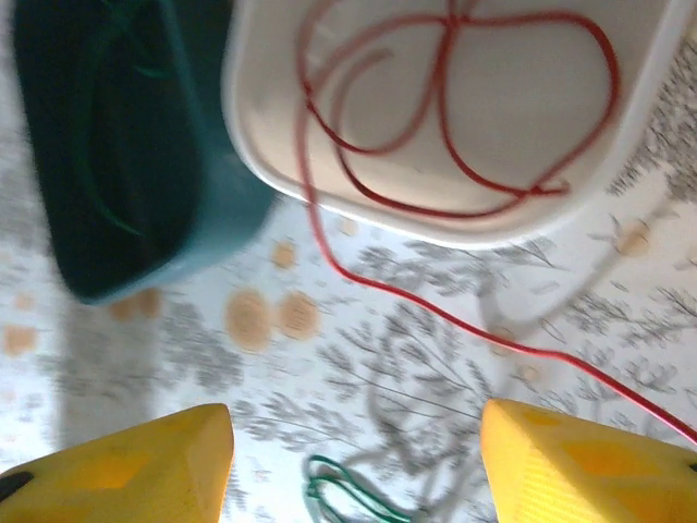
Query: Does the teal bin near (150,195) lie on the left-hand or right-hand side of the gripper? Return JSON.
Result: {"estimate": "left"}
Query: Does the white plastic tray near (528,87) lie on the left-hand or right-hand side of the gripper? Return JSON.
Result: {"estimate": "right"}
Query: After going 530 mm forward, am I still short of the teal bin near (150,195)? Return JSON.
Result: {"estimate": false}
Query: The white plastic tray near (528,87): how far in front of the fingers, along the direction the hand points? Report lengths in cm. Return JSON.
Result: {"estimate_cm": 13}
